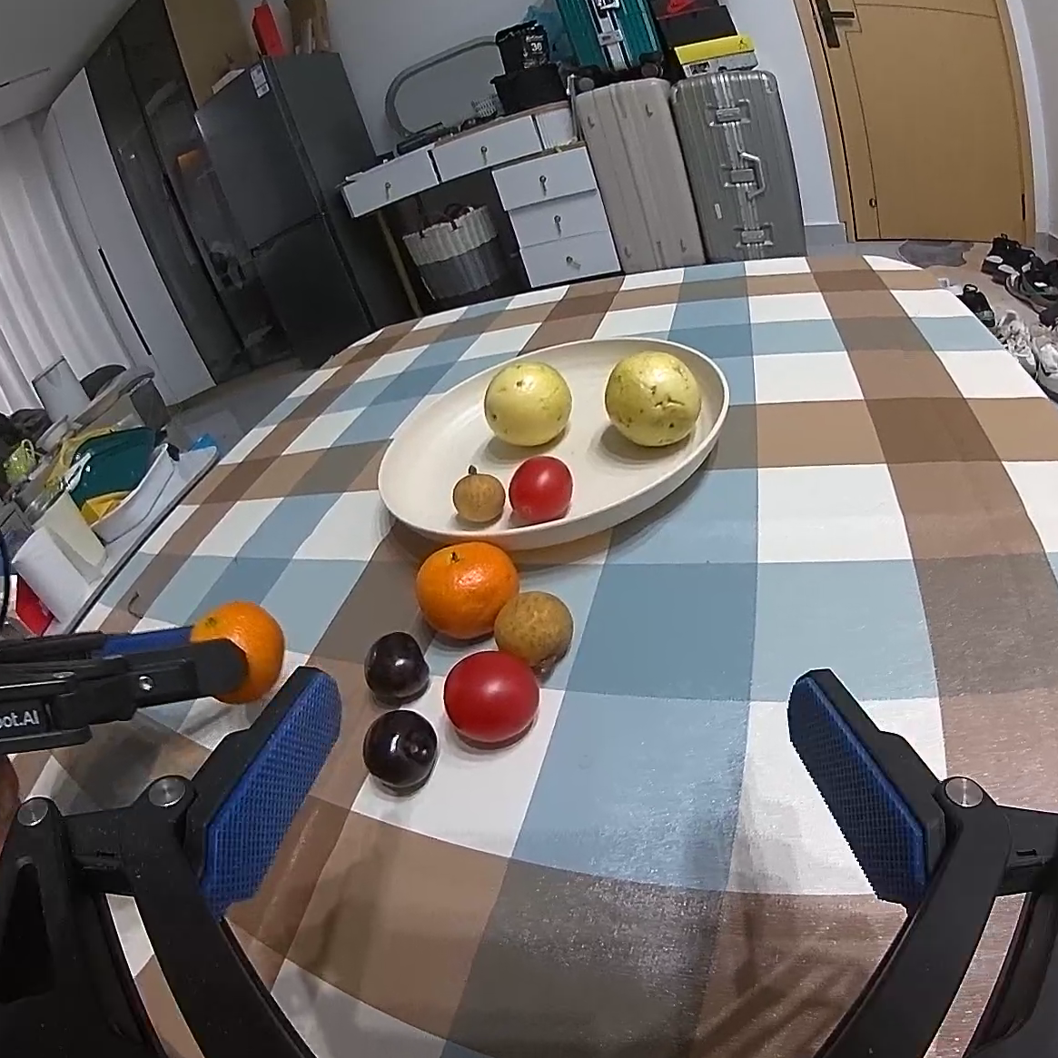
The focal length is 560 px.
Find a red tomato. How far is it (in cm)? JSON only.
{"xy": [540, 489], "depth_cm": 25.0}
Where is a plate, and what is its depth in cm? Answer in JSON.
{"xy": [621, 477], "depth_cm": 27.9}
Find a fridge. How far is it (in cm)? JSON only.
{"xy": [283, 133], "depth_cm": 169.5}
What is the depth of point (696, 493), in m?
0.260
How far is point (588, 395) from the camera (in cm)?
35.1
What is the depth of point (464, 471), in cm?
32.7
